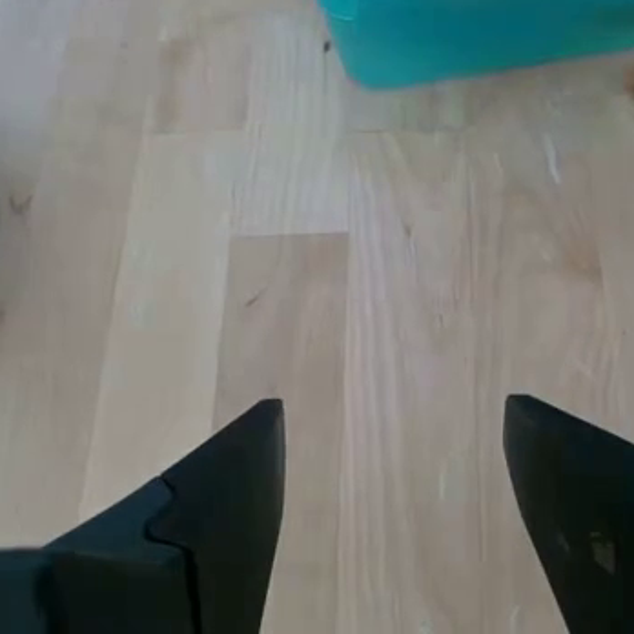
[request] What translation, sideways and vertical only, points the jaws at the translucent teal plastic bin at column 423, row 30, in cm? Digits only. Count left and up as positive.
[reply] (-2.2, +8.0)
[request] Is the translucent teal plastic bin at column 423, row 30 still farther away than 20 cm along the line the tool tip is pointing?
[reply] no
